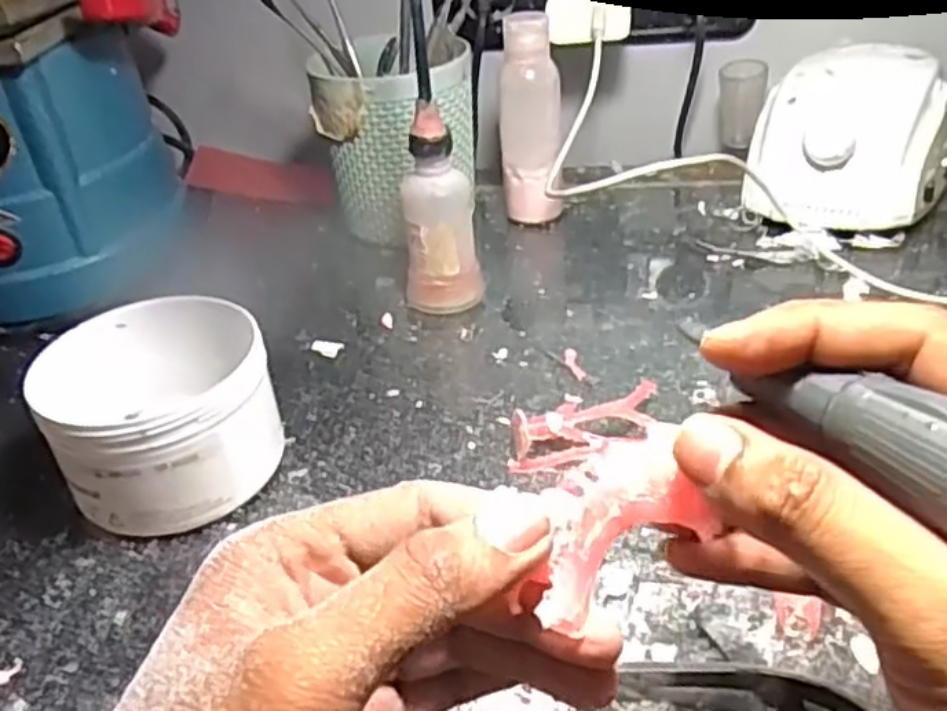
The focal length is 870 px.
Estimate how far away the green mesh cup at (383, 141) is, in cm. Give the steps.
Opposite edges: (384, 34), (385, 247)
Physical span ≈ 13.0 cm
Apparent span = √((385 - 384)² + (247 - 34)²) = 213 px
Distance from the camera = focal length · physical span / apparent span = 870 · 13.0 / 213 = 53.1 cm
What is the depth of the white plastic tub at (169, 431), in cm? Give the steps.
Opposite edges: (30, 413), (279, 413)
Physical span ≈ 10.7 cm
Apparent span = 279 - 30 = 249 px
Distance from the camera = focal length · physical span / apparent span = 870 · 10.7 / 249 = 37.4 cm
